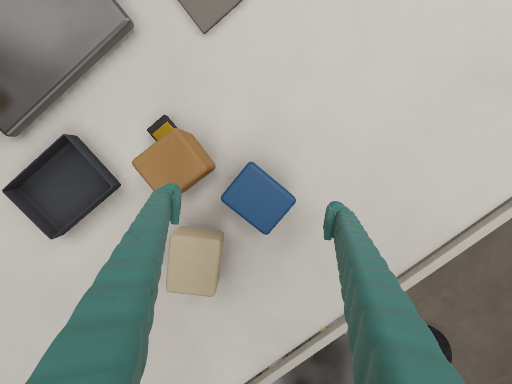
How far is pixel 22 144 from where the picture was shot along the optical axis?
0.408 metres

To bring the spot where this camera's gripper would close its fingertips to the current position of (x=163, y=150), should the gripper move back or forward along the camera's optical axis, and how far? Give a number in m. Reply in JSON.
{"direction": "forward", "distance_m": 0.023}

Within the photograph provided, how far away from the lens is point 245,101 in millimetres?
401

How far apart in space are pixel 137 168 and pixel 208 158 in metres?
0.111

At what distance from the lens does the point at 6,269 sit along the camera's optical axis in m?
0.446

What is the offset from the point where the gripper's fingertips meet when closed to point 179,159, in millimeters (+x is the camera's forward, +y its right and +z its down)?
(25, -110, -71)

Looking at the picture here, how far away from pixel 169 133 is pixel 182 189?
0.084 meters

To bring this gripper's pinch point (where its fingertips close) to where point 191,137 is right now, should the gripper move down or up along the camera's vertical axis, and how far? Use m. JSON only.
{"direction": "up", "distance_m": 0.114}

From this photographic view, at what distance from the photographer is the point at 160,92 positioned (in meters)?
0.397

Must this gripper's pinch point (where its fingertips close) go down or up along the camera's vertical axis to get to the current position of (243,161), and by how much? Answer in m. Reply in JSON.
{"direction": "up", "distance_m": 0.081}

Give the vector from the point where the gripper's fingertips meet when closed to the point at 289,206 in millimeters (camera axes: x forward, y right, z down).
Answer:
(49, 56, 0)

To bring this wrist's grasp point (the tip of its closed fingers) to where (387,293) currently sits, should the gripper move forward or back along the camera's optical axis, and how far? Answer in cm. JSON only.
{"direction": "back", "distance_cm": 20.3}

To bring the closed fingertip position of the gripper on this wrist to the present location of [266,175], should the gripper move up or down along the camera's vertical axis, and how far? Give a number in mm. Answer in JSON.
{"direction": "up", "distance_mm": 49}

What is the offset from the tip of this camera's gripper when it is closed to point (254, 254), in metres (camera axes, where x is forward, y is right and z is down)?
(0.146, 0.000, 0.103)

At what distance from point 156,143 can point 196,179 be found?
0.252ft

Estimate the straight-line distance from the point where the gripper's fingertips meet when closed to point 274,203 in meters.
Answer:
0.058

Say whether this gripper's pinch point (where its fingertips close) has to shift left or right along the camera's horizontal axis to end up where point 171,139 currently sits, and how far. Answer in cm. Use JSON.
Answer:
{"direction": "left", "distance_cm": 12.0}

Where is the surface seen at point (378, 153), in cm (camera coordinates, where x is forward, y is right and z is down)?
(41.9, 23.1, -7.3)

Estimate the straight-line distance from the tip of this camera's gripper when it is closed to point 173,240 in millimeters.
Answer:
168

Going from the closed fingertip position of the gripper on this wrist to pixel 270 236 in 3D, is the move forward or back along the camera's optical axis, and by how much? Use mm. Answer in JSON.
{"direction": "forward", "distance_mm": 140}
